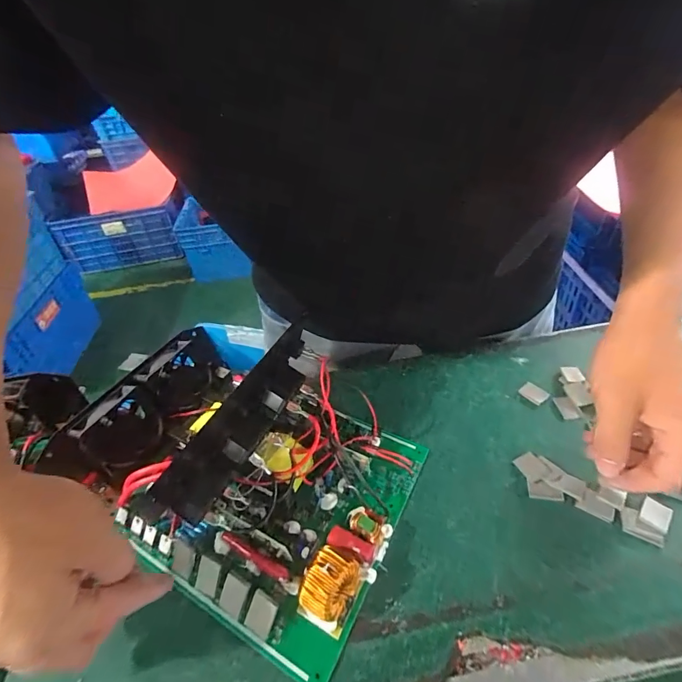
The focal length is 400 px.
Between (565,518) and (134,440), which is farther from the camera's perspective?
(134,440)

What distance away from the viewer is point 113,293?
2.06 m

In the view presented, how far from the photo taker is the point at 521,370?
16.93 inches

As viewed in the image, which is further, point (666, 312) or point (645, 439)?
point (645, 439)

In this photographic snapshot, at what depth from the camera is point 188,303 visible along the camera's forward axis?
6.589 feet

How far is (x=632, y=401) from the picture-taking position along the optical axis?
276mm

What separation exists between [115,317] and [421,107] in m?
2.06

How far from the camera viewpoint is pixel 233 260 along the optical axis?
6.874 feet

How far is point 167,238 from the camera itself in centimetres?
224.8

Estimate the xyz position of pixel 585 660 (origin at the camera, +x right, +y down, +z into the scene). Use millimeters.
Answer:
(145, 189, 252)

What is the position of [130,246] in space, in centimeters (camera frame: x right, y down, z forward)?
(-113.7, -51.8, 214.3)

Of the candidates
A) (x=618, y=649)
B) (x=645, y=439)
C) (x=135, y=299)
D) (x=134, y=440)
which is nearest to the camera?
(x=618, y=649)

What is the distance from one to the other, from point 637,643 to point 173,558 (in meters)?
0.31

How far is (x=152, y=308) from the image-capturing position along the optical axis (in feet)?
6.85

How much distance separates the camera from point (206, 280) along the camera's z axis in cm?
203.7

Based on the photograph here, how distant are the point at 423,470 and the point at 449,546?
0.06 metres

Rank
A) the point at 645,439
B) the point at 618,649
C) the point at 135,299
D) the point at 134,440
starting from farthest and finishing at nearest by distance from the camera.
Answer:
the point at 135,299 > the point at 134,440 > the point at 645,439 > the point at 618,649

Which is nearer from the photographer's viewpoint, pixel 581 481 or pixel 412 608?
pixel 412 608

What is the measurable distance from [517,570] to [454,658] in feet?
0.23

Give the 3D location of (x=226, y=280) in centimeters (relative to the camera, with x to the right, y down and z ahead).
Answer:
(-60.1, -32.6, 208.7)

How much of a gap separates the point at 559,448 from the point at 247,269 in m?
1.94

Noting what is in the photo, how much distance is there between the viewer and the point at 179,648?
0.922ft

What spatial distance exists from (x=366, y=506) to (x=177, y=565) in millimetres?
144
